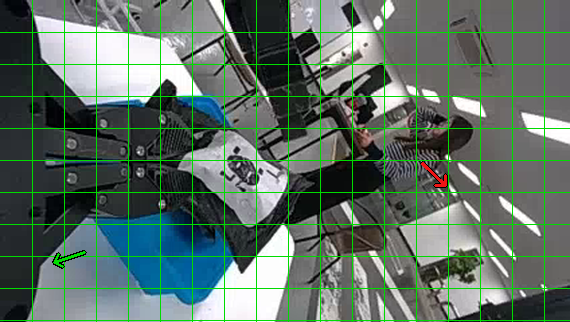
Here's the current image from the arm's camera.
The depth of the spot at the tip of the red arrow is 764 cm.
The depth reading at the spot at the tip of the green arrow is 28 cm.
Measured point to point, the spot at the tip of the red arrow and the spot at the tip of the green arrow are 856 cm apart.
